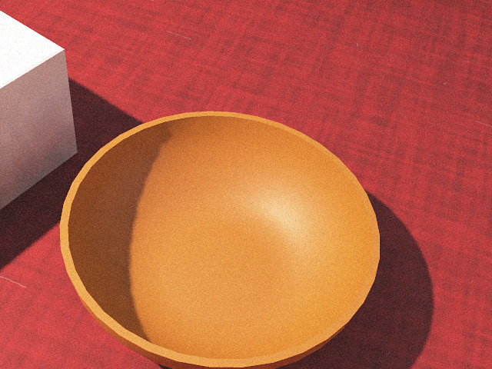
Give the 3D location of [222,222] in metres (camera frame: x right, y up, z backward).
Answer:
(-0.011, -0.018, -0.311)

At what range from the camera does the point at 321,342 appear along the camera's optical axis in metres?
0.236

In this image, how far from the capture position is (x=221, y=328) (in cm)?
27.5

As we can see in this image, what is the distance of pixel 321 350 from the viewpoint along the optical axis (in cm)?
27.8

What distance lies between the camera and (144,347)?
0.746 ft

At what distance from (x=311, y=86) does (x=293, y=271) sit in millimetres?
132

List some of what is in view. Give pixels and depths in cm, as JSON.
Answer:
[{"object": "bowl", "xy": [219, 241], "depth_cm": 30.4}]

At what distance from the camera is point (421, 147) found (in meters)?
0.363

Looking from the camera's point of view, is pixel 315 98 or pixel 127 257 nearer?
pixel 127 257

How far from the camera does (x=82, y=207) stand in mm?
275

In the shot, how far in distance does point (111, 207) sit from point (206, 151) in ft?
0.170

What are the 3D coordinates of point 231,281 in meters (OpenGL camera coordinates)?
(-0.006, -0.042, -0.290)

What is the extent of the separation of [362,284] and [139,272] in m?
0.095

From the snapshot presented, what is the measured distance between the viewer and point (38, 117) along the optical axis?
29.6 centimetres

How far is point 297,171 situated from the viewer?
12.19 inches

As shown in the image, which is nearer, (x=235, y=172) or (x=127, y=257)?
(x=127, y=257)

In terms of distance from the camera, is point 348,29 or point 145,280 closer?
point 145,280

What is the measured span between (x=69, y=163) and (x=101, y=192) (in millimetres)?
52
